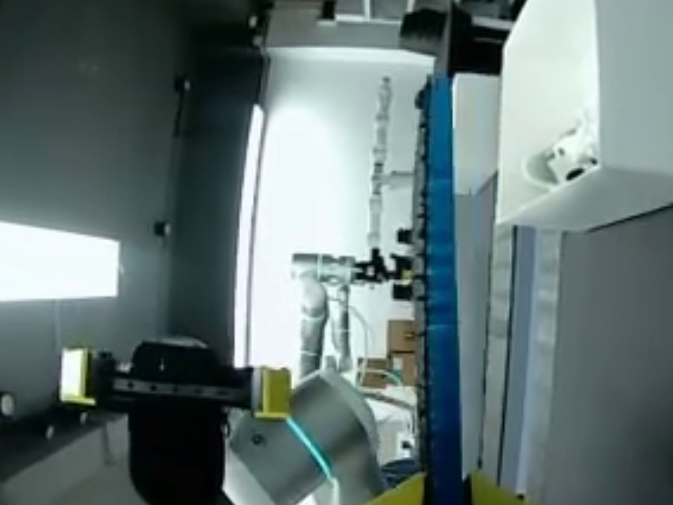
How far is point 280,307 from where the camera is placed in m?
4.849

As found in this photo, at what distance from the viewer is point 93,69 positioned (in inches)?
129.26

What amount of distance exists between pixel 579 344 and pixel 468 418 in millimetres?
986

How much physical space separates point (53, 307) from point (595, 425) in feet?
11.337

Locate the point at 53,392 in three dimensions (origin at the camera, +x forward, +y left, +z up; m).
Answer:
(3.029, 2.065, -0.903)

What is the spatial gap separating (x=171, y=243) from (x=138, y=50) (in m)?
1.903

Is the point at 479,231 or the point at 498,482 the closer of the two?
the point at 498,482

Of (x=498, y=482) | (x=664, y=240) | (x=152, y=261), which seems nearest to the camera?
(x=664, y=240)

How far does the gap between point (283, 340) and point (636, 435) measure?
449.6 cm

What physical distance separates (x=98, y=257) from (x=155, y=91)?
250.3 cm

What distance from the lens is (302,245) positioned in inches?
188.66

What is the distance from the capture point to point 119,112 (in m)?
3.764

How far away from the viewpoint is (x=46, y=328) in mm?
3005

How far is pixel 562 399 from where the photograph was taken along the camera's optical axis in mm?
744

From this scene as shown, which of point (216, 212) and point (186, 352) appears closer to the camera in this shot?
point (186, 352)

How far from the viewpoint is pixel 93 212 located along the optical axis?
359.4 cm

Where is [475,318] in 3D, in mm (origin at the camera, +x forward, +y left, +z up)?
(1591, -457, -219)

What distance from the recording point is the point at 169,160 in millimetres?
4709

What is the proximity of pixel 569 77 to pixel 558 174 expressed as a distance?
7.75 inches

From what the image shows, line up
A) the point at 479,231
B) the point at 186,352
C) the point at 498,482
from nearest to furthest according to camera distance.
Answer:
the point at 186,352 → the point at 498,482 → the point at 479,231

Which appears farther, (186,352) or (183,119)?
(183,119)

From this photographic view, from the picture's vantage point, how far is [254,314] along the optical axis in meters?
4.908

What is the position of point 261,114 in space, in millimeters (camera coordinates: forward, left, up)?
(4918, 797, 1388)
